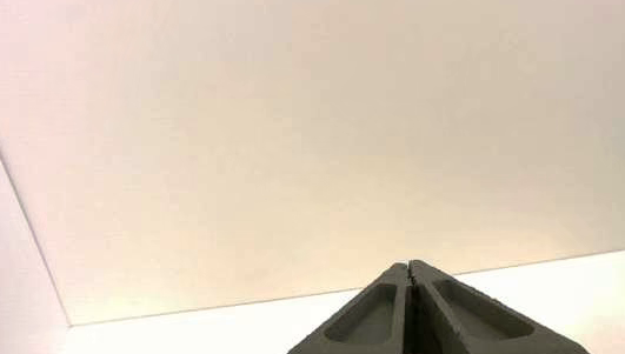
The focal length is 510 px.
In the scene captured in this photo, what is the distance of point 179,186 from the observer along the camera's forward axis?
0.67 m

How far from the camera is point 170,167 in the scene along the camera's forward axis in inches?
25.59

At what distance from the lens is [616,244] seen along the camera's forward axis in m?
0.80

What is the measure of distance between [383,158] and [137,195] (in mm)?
314

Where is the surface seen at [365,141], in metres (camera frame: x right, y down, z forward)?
(0.070, -0.045, 0.658)

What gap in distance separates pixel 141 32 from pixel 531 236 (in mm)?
616

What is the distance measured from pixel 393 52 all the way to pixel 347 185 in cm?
18.8

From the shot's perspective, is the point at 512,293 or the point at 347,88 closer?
the point at 347,88

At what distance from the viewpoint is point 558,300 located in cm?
71.8

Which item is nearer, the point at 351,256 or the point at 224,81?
the point at 224,81

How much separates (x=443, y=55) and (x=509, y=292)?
0.38 meters

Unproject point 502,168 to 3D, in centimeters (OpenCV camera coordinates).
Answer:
(27.0, -1.2, 70.1)

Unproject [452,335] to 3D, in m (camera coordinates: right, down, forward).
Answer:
(0.025, 0.028, 0.087)

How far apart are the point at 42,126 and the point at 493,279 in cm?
64.2

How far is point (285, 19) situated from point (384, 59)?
0.12m

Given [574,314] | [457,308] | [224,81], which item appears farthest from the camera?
[574,314]

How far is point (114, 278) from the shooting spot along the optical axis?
2.386 ft

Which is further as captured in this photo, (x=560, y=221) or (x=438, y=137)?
(x=560, y=221)

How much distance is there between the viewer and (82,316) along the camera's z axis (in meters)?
0.76

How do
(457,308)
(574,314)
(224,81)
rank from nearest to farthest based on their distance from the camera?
(457,308) → (224,81) → (574,314)

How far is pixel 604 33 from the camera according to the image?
61.2cm

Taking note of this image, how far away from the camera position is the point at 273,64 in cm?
59.6

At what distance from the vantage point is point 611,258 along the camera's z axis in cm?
78.4
